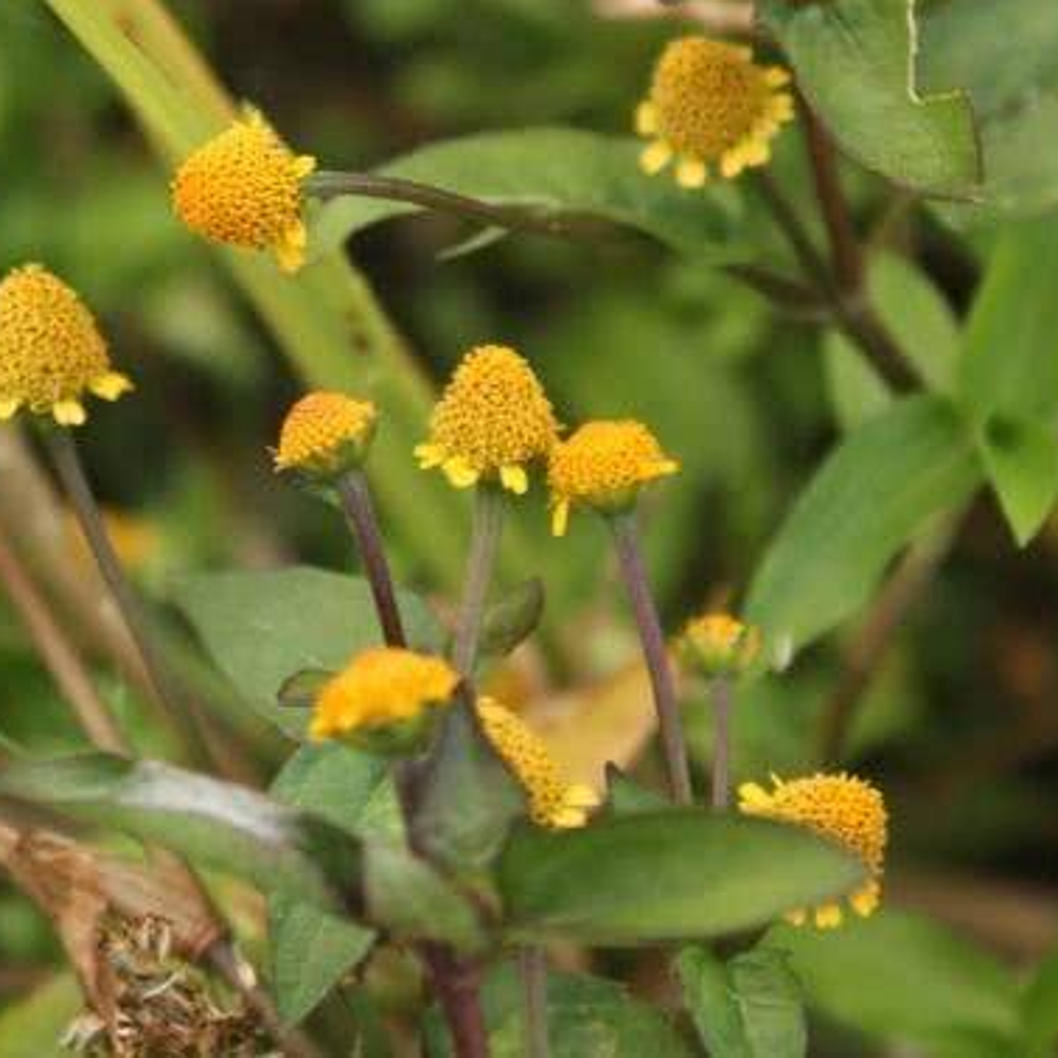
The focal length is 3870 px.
<question>Quick check: how far is the green leaf at [565, 192] from the pointed green leaf at [663, 876]? [centimeters] Format: JSON</question>
<answer>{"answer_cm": 6.1}</answer>
